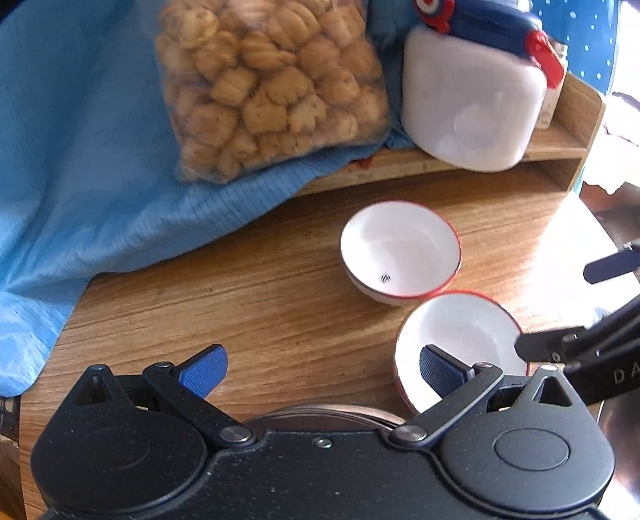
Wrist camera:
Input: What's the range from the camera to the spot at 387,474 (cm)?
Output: 4.8 cm
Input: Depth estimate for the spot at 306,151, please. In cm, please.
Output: 19.6 cm
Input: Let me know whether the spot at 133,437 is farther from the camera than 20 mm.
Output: Yep
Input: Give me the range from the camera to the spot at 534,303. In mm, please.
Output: 204 mm
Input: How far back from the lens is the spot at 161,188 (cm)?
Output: 21.1 cm
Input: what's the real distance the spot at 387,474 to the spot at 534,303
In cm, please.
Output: 22.7 cm
